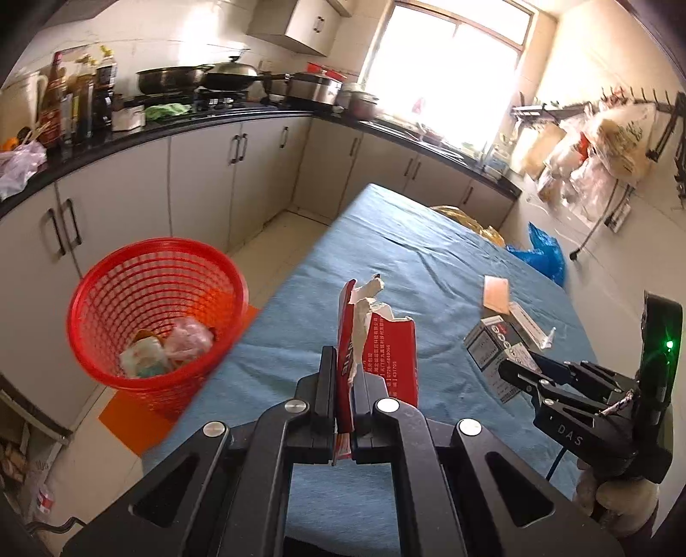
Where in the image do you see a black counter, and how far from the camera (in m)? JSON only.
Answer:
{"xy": [243, 113], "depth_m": 0.827}

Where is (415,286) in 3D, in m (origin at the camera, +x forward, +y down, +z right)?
(0.362, 0.002, 0.105)

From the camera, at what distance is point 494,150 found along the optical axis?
1.53 m

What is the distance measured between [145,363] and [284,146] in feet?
4.52

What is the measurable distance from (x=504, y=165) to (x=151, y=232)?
7.084ft

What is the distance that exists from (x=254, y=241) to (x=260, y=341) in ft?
4.52

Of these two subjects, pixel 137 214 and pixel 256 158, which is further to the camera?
pixel 256 158

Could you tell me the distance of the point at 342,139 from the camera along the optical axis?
1.49 m

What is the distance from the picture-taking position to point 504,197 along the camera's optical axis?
4.546 feet

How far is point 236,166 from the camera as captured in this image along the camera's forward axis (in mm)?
995

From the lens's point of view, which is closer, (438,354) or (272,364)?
(272,364)

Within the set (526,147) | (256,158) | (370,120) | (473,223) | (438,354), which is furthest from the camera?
(370,120)

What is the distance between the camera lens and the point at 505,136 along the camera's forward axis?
57.23 inches

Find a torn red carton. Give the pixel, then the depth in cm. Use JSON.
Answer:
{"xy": [381, 347], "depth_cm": 13.5}

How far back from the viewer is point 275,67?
146.3 cm

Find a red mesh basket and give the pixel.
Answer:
[158,317]

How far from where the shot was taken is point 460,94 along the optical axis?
1.51 metres

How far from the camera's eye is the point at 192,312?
329 mm

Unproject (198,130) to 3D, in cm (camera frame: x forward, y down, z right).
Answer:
(66.7, -50.9, -47.0)

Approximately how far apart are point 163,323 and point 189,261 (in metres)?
0.11

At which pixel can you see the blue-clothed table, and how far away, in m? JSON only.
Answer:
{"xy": [407, 253], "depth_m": 0.427}
